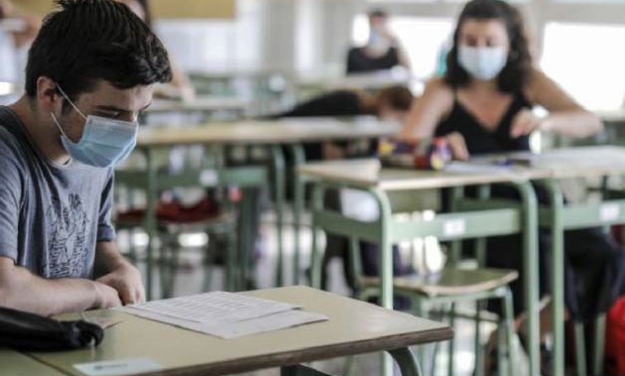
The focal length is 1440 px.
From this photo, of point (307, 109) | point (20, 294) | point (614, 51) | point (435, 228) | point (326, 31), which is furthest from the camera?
point (326, 31)

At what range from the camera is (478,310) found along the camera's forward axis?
4848 mm

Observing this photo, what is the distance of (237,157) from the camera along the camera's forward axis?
7403 millimetres

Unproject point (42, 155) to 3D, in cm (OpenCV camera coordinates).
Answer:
(-48, -6, 258)

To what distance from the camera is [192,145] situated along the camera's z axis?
592 centimetres

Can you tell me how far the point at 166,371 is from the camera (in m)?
2.10

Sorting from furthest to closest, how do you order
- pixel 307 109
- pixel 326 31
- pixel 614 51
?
pixel 326 31
pixel 614 51
pixel 307 109

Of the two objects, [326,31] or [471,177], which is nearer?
[471,177]

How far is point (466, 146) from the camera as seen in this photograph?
505cm

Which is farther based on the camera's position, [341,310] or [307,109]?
[307,109]

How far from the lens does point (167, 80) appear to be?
2.55 m

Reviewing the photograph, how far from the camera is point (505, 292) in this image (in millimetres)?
4506

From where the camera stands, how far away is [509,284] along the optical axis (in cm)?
487

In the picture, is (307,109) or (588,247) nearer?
(588,247)

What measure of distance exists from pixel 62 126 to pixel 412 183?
1.87 meters

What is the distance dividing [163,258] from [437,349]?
162 centimetres

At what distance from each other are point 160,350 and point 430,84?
305cm

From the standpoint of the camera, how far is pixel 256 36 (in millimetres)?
12500

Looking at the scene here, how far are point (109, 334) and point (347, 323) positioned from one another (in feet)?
1.28

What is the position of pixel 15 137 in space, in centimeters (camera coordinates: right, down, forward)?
(-51, -9, 253)

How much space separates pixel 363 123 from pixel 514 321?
6.67 ft

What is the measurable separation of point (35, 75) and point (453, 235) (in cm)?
205

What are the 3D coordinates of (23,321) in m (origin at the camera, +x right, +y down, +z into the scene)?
(-0.44, 0.20, 2.21)
